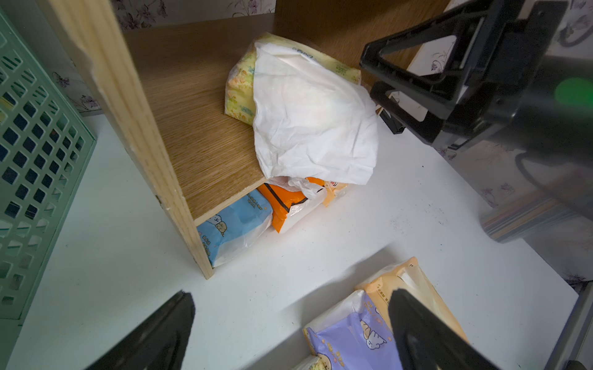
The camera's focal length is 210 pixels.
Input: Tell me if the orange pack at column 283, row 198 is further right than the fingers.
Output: No
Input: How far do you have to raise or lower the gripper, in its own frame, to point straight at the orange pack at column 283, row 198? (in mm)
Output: 55 mm down.
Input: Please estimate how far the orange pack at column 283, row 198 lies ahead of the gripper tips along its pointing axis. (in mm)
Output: 176 mm forward.
